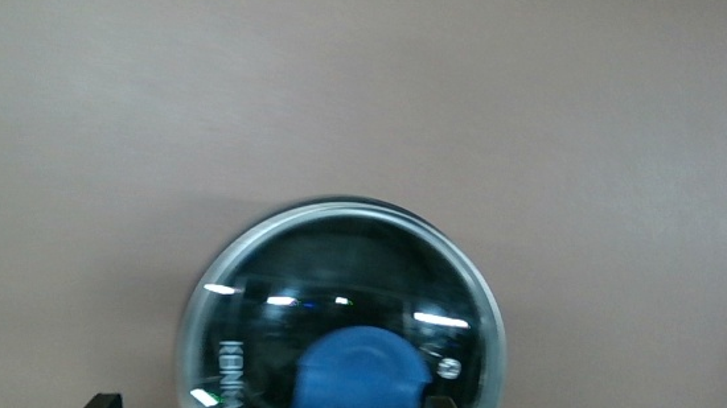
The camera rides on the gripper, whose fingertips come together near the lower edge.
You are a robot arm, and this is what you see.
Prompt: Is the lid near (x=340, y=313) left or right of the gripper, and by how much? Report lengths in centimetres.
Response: 2.8 centimetres to the right

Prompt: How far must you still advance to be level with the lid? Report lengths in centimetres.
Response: 11.5 centimetres

